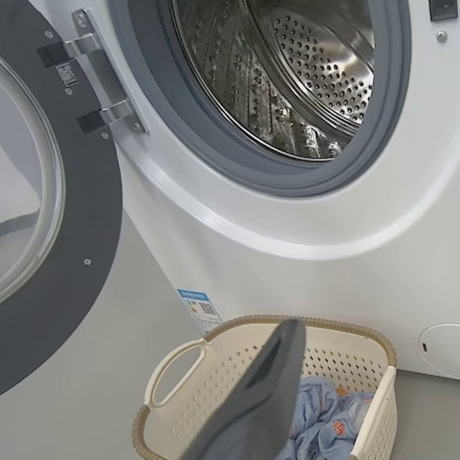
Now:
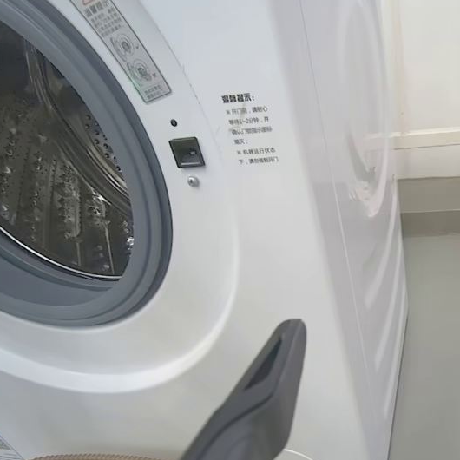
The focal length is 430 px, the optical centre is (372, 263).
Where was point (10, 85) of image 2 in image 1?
out of view
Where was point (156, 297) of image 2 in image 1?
[374, 166]
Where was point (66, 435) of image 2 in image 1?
[268, 300]
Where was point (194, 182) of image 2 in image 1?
[443, 37]
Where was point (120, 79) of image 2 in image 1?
out of view
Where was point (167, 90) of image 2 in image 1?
out of view
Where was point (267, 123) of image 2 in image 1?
out of view
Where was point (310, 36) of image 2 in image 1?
out of view
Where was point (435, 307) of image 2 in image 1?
out of view
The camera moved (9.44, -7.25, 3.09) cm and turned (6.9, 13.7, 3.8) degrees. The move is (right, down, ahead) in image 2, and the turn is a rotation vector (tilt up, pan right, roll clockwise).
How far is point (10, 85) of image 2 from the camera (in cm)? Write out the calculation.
Match in image 1: out of view, so can't triangulate
Estimated depth ≈ 53.0 cm
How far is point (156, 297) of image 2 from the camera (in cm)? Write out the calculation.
Match in image 1: (374, 166)
Lens distortion: small
Corrected for the turn = (374, 166) rotated by (-6.9, -13.7, -3.8) degrees = (265, 221)
Disparity in x = 265 − 156 = 109 px
Pixels from centre = 265 − 372 = -107 px
Depth = (focal length × move right − pixels from centre × move ahead) ÷ disparity = (430 × 9.44 − (-107) × 3.09) ÷ 109 = (4059.2 − (-330.63)) ÷ 109 = 4389.83 ÷ 109 = 40.3 cm
